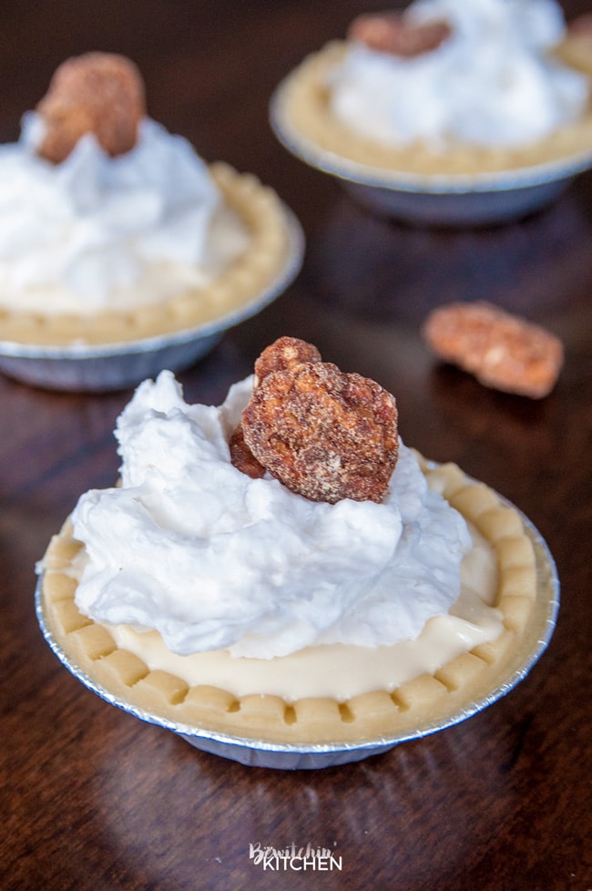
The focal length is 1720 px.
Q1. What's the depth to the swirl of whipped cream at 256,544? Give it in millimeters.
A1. ~263 millimeters

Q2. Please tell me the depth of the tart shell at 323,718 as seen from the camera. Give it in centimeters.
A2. ~26.1 centimeters

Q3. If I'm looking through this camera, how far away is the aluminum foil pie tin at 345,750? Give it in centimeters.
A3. ~26.0 centimeters

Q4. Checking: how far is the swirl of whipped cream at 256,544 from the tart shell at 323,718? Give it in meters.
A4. ~0.028 meters

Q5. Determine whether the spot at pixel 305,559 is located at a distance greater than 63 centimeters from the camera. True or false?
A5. false

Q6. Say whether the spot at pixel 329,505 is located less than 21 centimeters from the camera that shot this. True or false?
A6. false

